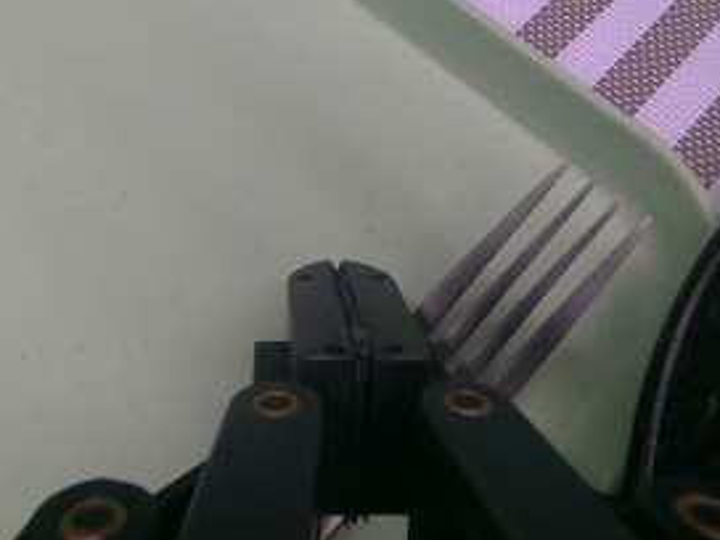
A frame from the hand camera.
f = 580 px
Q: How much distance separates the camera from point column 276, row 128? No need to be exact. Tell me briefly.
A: 5 in.
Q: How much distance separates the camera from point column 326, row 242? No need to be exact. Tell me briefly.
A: 5 in.
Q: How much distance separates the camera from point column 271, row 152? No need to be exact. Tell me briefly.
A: 5 in.
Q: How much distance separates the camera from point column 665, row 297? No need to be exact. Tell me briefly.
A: 5 in.
